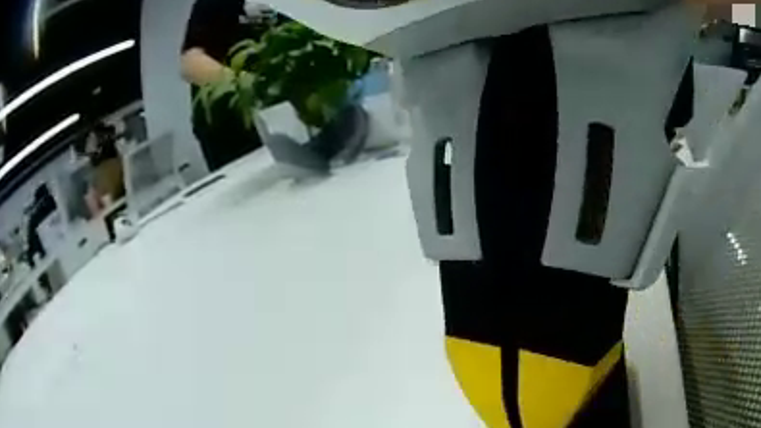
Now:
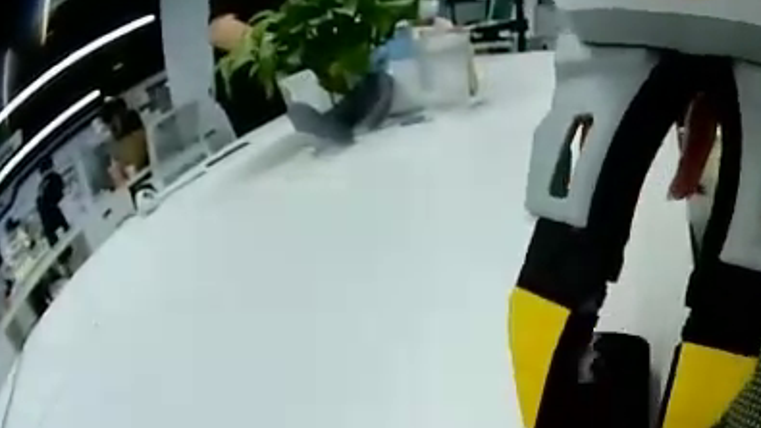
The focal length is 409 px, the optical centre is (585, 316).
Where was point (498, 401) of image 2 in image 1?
hidden
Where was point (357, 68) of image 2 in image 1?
[333, 101]
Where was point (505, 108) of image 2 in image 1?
hidden
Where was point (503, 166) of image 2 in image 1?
hidden
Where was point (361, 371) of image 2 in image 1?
[350, 385]
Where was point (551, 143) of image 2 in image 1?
moved
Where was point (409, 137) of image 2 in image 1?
[384, 170]
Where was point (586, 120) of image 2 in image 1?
moved
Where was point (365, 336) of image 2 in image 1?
[352, 353]
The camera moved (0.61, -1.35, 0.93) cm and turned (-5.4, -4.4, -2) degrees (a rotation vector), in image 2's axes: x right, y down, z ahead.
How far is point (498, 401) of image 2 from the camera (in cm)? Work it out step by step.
In image 1: hidden, so can't triangulate
Depth by eye ≈ 16.5 cm
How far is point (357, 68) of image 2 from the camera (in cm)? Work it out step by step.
In image 1: (333, 101)
Lens distortion: too large to triangulate
Depth by eye ≈ 46.7 cm
